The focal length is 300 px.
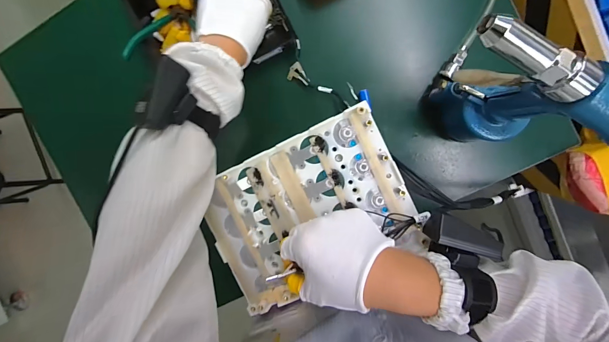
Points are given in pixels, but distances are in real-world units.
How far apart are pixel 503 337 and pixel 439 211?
0.131 m

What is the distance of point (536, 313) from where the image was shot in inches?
10.41

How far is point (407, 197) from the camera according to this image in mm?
338

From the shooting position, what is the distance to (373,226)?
310 mm

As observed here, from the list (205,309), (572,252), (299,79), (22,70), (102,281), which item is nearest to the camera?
(102,281)

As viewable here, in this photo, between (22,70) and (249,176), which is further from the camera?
(22,70)

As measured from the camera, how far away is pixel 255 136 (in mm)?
540

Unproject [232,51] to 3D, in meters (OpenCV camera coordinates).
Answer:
(-0.089, -0.148, 0.367)

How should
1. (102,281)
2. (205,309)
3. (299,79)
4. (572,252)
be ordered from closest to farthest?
1. (102,281)
2. (205,309)
3. (299,79)
4. (572,252)

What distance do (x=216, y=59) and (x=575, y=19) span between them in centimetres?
47.5

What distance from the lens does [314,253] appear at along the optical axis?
278 millimetres

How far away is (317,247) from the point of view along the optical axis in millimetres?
279

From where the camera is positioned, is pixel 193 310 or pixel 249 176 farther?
pixel 249 176

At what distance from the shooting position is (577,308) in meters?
0.283

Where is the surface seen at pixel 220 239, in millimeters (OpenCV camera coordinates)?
(-106, 87, 376)

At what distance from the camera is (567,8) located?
402 millimetres

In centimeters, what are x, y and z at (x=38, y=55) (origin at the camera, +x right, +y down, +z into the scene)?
(-47.0, -20.4, 52.4)

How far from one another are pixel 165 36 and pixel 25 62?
0.901 ft

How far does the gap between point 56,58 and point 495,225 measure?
1185 millimetres

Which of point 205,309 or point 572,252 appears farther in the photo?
point 572,252

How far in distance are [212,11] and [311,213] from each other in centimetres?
27.2

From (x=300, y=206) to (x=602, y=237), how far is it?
0.566 metres

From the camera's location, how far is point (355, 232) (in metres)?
0.290
